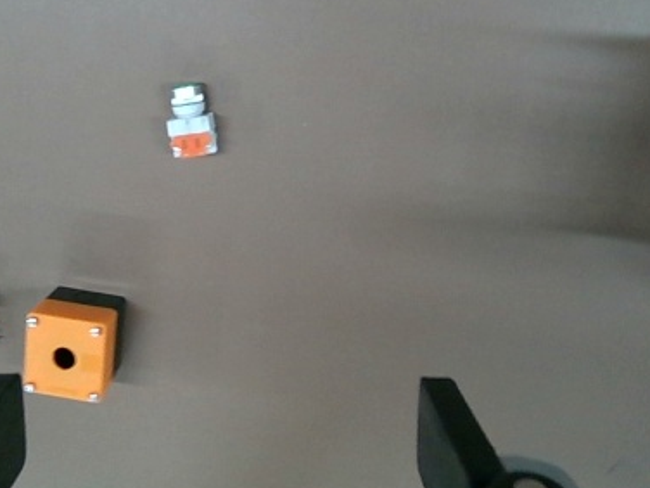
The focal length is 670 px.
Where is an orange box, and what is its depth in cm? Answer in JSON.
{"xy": [75, 327], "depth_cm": 58.6}
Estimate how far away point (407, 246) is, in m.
0.608
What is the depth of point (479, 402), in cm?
63.1
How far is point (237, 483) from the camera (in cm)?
67.1
